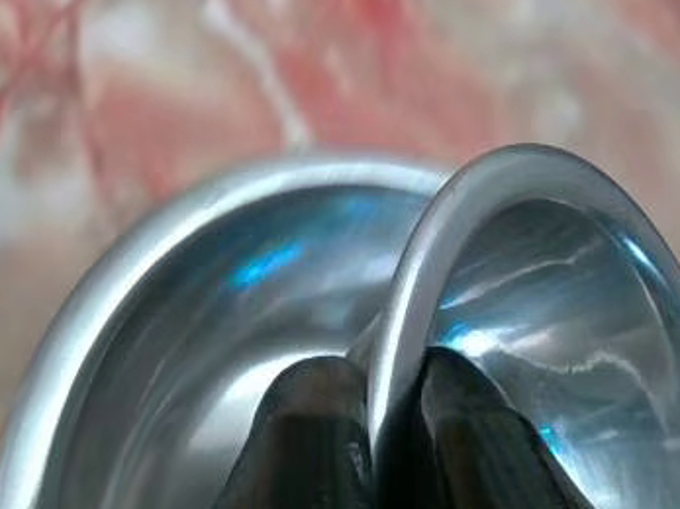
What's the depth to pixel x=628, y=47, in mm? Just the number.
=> 316
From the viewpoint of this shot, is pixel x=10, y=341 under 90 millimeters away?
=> no
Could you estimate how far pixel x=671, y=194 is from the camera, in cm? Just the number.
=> 28.5
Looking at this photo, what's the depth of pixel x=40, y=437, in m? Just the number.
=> 0.126
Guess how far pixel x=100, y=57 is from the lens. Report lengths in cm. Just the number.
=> 17.6
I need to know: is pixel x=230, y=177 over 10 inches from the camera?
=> no
